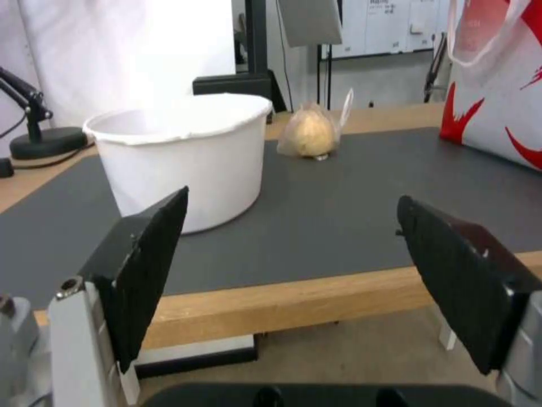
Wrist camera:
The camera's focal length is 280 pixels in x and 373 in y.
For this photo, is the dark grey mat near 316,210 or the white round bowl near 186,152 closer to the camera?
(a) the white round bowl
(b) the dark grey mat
a
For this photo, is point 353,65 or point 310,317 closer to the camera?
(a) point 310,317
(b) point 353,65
a
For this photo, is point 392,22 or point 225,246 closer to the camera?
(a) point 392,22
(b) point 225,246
b
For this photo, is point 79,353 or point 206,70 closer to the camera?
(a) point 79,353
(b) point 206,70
a
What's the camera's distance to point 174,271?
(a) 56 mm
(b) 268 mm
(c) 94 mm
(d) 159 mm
b
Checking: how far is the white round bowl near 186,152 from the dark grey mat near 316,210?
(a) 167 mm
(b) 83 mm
a
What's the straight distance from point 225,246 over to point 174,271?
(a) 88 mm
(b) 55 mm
b
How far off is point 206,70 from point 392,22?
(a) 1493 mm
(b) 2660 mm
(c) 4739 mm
b
